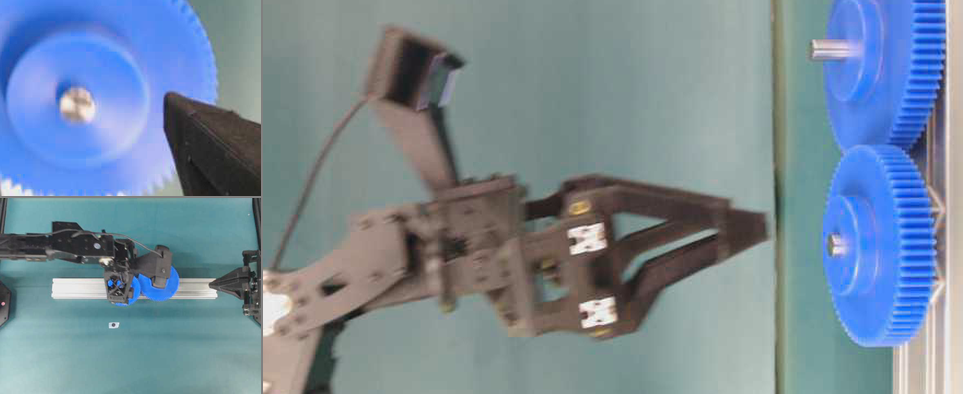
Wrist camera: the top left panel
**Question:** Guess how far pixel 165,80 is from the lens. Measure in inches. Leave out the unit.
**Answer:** 9

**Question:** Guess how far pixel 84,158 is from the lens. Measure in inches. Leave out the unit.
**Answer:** 9

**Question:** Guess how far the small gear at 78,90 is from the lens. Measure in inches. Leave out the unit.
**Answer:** 8

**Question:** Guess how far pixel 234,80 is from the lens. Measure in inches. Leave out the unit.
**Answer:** 12

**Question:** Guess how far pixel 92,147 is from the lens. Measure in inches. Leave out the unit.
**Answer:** 9

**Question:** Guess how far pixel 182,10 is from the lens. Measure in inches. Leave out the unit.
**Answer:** 9

